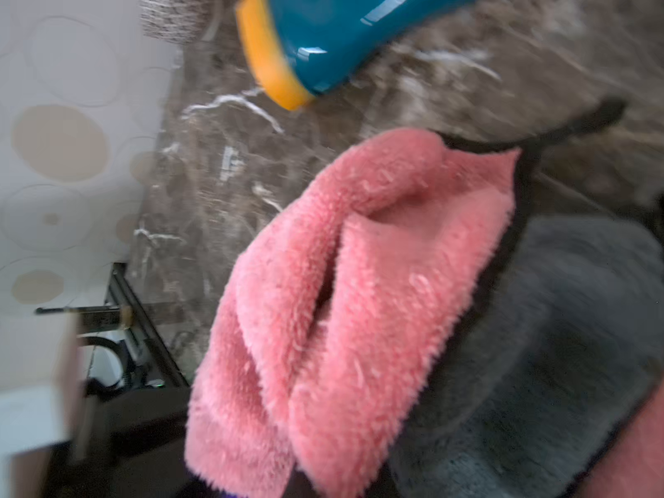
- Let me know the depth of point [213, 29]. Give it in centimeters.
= 36.6
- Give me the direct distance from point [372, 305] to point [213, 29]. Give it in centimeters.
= 43.7
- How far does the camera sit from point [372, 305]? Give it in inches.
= 2.9
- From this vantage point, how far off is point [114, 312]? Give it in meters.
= 0.442
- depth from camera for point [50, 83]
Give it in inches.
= 15.9
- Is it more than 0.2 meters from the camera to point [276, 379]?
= no
